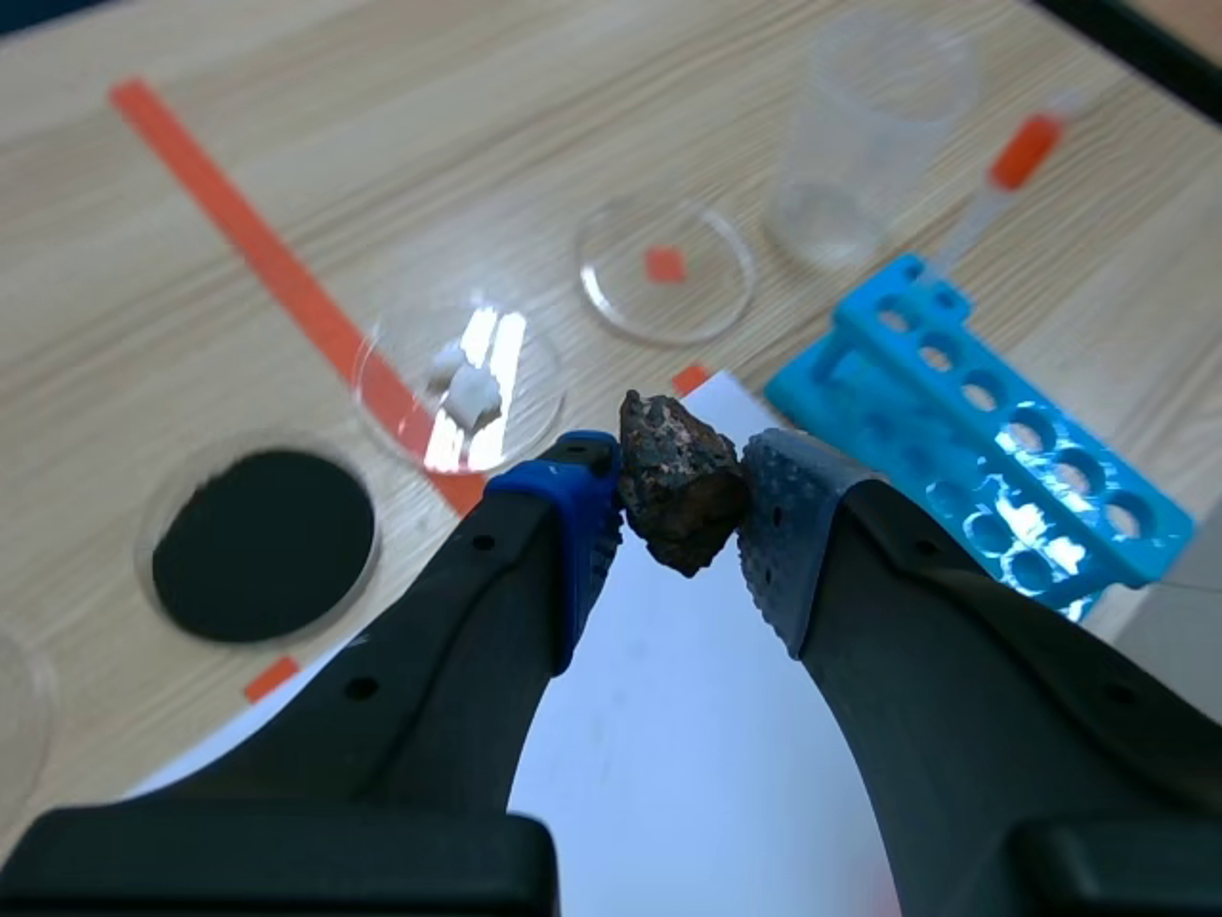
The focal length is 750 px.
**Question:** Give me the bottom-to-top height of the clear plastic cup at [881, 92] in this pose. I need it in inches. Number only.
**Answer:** 3.7

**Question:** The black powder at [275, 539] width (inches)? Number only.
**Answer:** 3.2

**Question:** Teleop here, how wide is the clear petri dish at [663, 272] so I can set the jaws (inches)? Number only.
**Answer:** 3.6

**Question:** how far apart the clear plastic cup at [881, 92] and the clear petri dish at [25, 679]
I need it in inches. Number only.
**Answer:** 17.3

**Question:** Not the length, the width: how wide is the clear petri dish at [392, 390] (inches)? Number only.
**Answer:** 3.5

